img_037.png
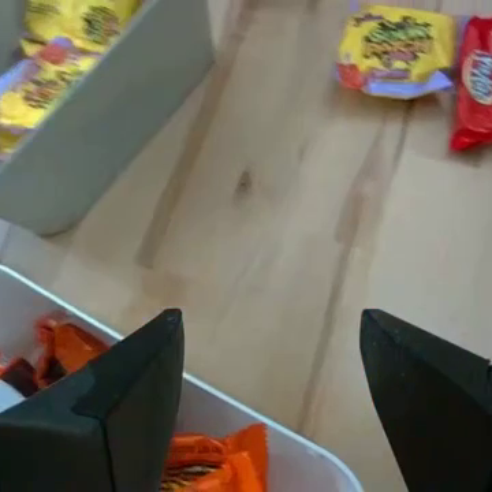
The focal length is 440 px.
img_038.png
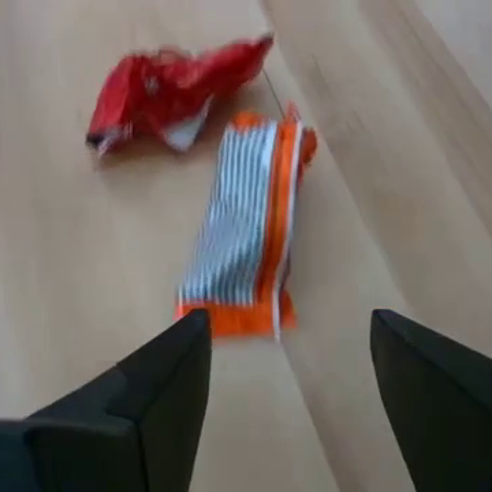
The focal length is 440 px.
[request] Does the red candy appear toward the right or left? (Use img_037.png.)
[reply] right
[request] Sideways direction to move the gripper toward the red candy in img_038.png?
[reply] left
